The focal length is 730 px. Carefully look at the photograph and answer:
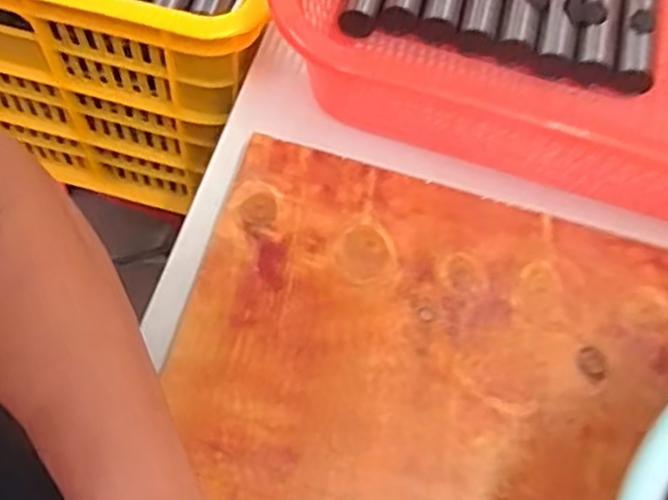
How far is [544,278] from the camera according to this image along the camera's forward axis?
0.443 m

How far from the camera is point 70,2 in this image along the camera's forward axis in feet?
1.509

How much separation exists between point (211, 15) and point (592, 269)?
0.929 ft

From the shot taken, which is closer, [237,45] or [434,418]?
[434,418]

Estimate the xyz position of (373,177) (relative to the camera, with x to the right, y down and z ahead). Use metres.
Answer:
(0.023, -0.045, 0.455)

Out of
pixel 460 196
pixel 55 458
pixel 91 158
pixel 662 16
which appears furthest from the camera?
pixel 91 158

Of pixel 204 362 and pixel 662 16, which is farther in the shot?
pixel 662 16

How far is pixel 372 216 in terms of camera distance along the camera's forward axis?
44.5cm

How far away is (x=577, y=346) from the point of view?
42.9 centimetres

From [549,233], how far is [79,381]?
0.938 ft

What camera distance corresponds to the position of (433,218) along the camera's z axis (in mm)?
449

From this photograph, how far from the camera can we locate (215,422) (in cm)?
38.5

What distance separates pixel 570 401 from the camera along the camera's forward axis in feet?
1.364

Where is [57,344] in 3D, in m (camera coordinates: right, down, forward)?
(-0.123, 0.042, 0.315)

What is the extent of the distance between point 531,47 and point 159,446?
0.357 m

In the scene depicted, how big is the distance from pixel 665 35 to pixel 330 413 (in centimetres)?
36.6

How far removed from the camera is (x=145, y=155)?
65.4 cm

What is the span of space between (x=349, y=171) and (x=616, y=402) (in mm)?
197

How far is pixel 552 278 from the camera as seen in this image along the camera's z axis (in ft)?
1.455

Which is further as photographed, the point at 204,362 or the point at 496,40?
the point at 496,40

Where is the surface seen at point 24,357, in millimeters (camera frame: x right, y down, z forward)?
(-137, 47, 313)

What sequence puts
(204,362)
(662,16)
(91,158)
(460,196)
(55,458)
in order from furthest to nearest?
(91,158)
(662,16)
(460,196)
(204,362)
(55,458)

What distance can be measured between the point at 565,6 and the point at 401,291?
0.802 ft
